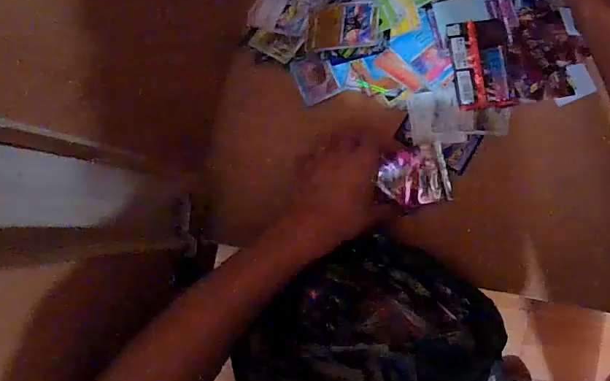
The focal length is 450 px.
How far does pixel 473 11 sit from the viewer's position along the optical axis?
0.46 metres

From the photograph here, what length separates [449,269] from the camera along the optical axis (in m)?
0.46

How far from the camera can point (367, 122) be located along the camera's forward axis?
47.9 centimetres

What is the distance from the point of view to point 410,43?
480 millimetres

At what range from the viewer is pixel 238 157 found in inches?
18.88
